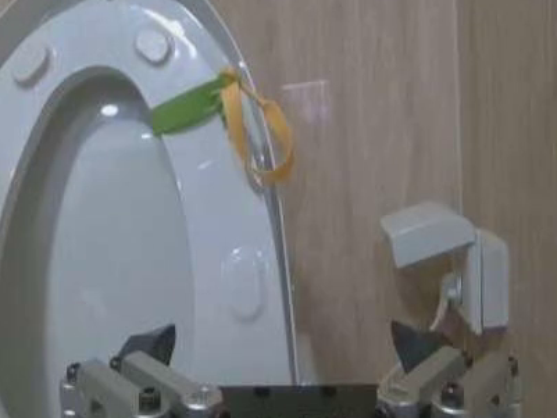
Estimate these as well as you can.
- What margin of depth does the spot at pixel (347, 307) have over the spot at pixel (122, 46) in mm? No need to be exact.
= 293
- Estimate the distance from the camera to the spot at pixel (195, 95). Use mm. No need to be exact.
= 455
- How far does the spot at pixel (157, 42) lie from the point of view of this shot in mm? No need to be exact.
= 485
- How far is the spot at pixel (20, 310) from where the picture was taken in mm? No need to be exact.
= 490
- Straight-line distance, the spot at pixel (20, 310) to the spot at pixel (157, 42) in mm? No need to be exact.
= 266
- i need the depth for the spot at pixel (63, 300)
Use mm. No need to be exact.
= 493
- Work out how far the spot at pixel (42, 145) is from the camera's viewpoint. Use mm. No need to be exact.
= 501
